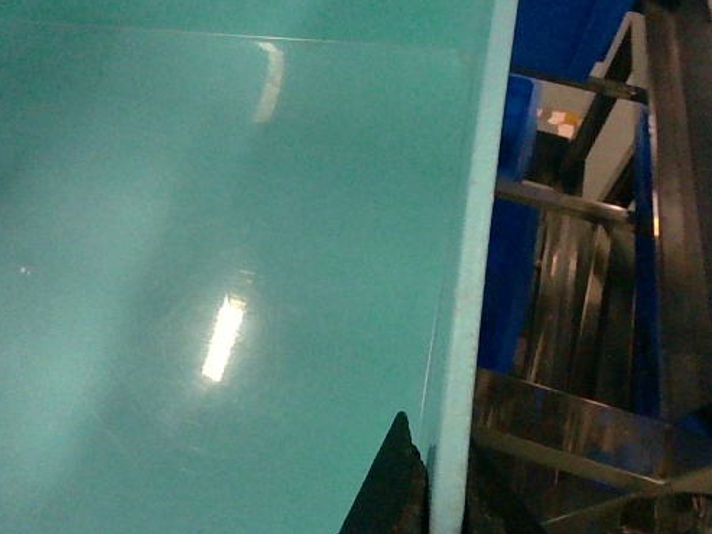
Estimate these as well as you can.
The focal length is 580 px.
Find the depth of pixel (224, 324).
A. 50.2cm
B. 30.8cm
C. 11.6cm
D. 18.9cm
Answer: D
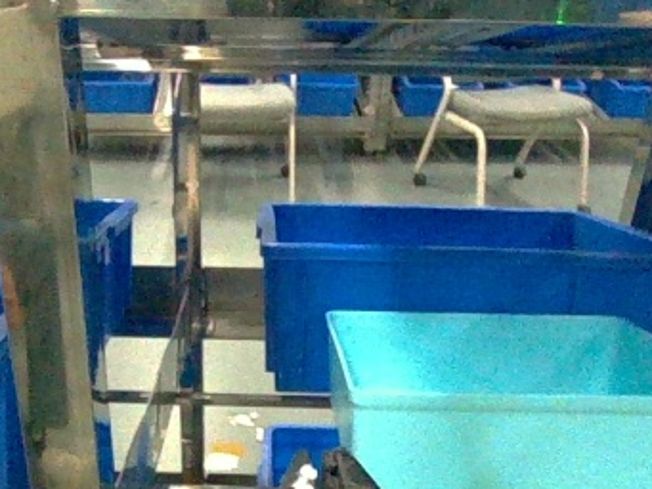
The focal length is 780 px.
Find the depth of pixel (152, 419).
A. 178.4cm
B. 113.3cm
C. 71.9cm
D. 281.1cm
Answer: C
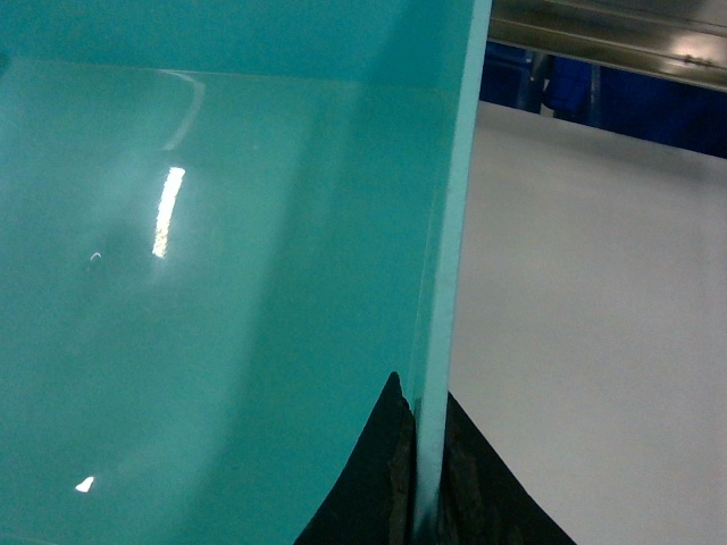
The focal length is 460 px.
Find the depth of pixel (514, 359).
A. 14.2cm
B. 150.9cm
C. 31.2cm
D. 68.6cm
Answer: C
